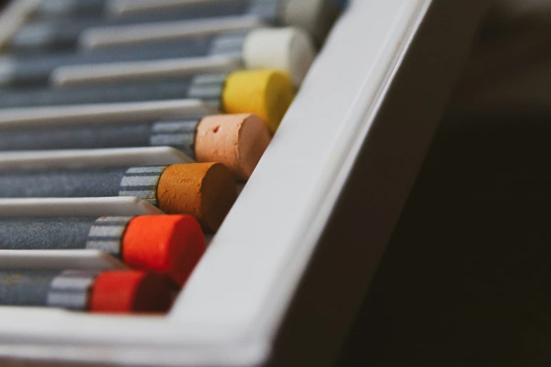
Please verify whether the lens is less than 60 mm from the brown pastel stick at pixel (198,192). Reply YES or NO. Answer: NO
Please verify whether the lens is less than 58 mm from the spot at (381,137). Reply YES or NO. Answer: NO
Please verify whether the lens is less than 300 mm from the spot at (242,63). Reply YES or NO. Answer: YES
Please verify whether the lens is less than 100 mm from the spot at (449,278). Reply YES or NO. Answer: NO
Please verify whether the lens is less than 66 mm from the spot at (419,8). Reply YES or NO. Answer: NO
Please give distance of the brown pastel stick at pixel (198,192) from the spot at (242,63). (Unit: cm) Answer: 4.5
